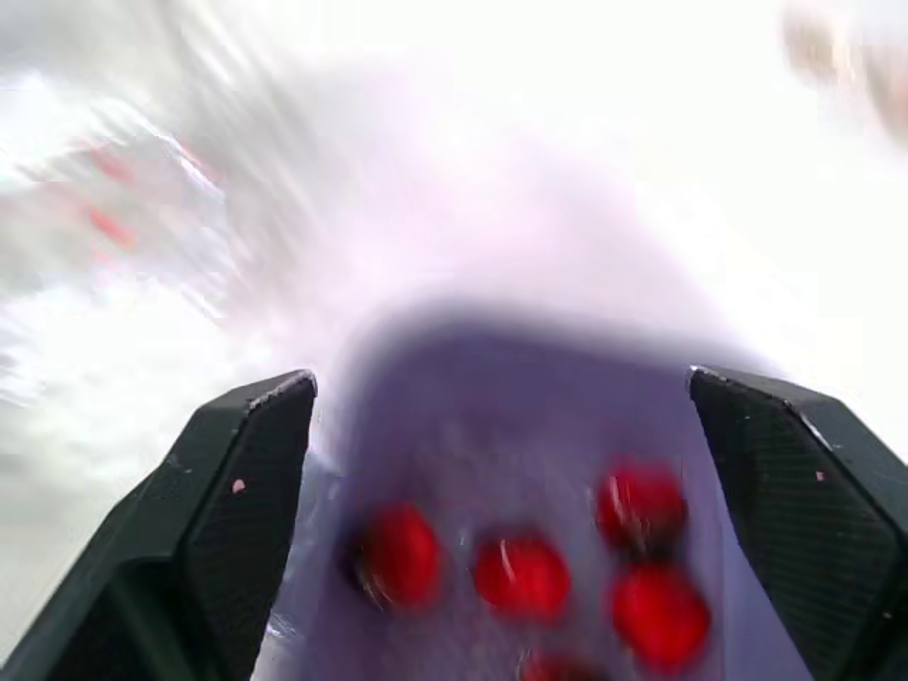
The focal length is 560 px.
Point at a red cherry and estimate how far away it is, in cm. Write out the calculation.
Position in the image: (660, 613)
Edge pixels: (629, 643), (693, 586)
Size in the image = √((693 − 629)² + (643 − 586)²) = 86 px
Actual size ≈ 2.7 cm
Distance from the camera = focal length × actual size ÷ size in the image = 560 × 2.7 ÷ 86 = 17.6 cm
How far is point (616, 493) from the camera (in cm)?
18.3
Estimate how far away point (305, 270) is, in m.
0.236
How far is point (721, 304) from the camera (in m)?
0.252
